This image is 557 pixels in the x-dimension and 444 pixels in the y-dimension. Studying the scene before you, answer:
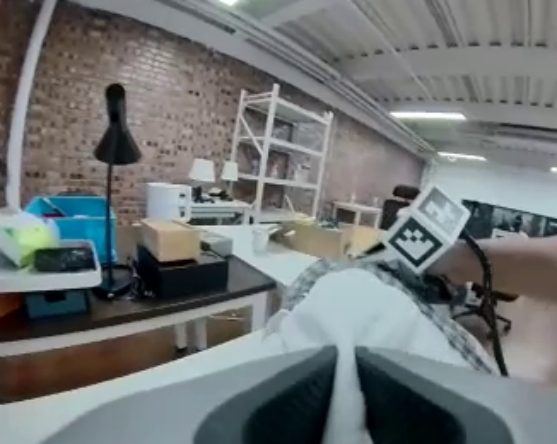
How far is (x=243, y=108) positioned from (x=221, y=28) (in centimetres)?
95.5

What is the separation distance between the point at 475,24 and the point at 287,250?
2857 mm

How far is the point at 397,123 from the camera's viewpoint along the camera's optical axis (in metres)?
4.393

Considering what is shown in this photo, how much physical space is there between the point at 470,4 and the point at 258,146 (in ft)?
8.195

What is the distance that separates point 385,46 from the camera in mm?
2713

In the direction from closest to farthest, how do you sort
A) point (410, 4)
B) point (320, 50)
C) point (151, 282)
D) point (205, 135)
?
point (151, 282) → point (410, 4) → point (205, 135) → point (320, 50)

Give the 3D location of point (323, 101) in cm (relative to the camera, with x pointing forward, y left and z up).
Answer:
(374.6, -64.9, 187.8)

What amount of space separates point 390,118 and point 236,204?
3513 mm

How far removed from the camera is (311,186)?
3187 millimetres

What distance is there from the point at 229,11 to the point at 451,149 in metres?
5.024

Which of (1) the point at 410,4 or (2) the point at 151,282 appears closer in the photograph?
(2) the point at 151,282

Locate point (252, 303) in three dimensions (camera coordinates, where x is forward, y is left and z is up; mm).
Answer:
(819, 89, -258)

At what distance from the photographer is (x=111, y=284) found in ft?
2.065

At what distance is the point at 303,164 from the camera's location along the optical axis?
313.3cm

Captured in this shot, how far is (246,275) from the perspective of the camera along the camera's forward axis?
0.869 metres

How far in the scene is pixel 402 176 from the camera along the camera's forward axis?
19.105 ft

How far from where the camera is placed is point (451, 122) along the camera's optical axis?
414.9cm

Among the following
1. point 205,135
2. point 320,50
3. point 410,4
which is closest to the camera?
point 410,4

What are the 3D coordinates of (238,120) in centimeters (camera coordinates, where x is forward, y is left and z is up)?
(292.0, 48.7, 116.6)

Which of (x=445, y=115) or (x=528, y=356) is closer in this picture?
(x=528, y=356)

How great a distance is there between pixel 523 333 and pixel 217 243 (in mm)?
2793

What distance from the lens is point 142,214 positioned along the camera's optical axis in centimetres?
259.7

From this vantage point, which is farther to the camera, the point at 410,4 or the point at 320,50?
the point at 320,50
